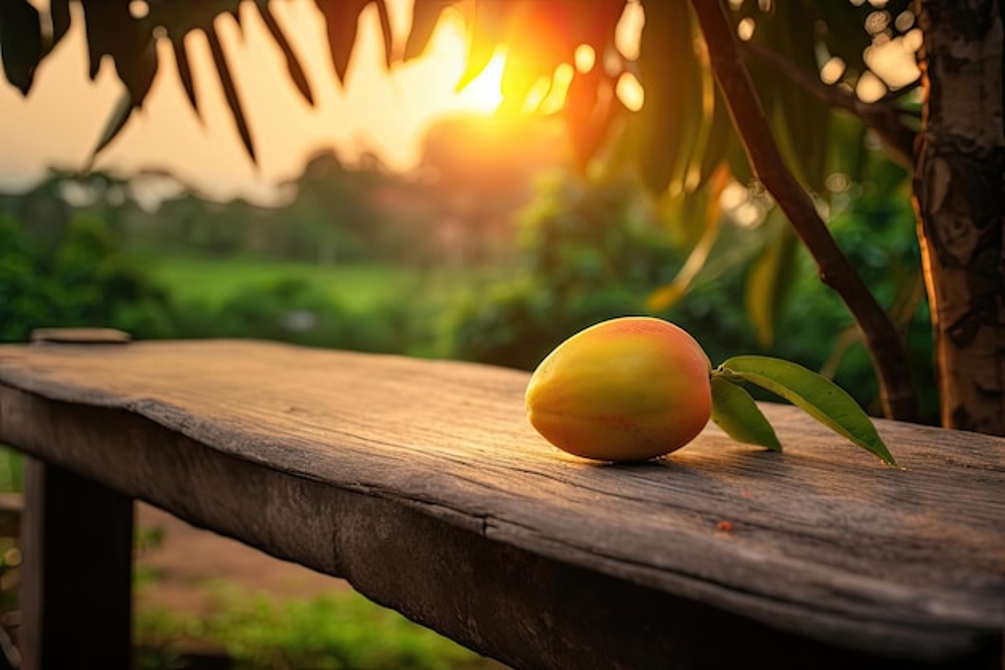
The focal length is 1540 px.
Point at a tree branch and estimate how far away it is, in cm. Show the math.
Position in the image: (848, 103)
Edges: (744, 44), (912, 145)
Size in the image = √((912 − 744)² + (145 − 44)²) = 196 px
True size ≈ 17.0 cm
Distance = focal length × true size ÷ size in the image = 1540 × 17.0 ÷ 196 = 133.6 cm
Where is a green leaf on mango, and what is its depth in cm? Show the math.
Position in the image: (811, 397)
Edges: (734, 357), (896, 463)
Size in the image = √((896 − 734)² + (463 − 357)²) = 194 px
True size ≈ 11.6 cm
Distance = focal length × true size ÷ size in the image = 1540 × 11.6 ÷ 194 = 92.1 cm
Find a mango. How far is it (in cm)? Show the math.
Position in the image: (622, 391)
Edges: (527, 407), (710, 375)
Size in the image = √((710 − 527)² + (407 − 375)²) = 186 px
True size ≈ 10.8 cm
Distance = focal length × true size ÷ size in the image = 1540 × 10.8 ÷ 186 = 89.4 cm
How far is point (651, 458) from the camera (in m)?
0.92
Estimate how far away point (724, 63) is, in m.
1.16
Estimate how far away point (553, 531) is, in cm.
76.7
